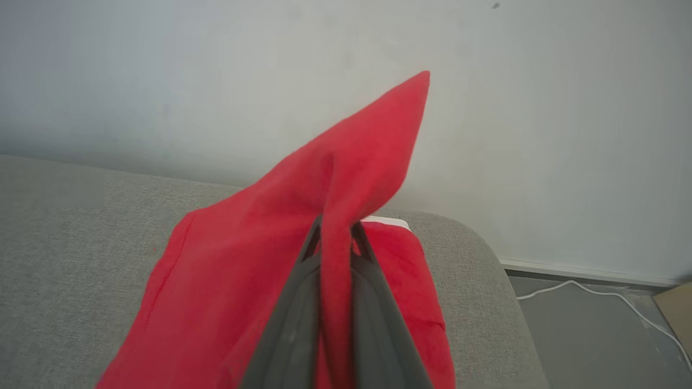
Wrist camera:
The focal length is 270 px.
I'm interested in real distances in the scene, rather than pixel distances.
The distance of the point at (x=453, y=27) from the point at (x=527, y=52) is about 9.3 centimetres.
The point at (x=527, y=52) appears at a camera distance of 28.9 centimetres.
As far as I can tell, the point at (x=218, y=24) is 28.2 centimetres from the camera.
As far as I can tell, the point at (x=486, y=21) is 26.5 centimetres from the camera.
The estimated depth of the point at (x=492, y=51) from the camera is 28.5 centimetres.
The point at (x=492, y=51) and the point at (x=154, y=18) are 36.5 centimetres apart.
